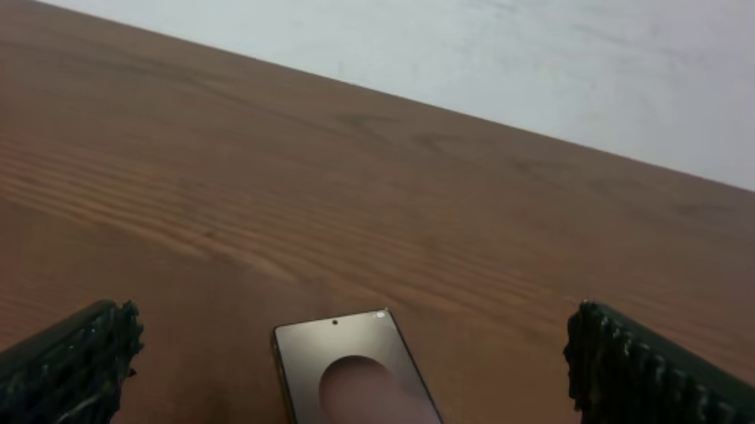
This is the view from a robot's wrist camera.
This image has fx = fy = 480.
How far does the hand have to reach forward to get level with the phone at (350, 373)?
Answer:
Around 11.2 cm to go.
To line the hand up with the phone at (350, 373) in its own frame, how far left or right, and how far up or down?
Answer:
Move the gripper 0.1 cm to the left and 14.8 cm down.
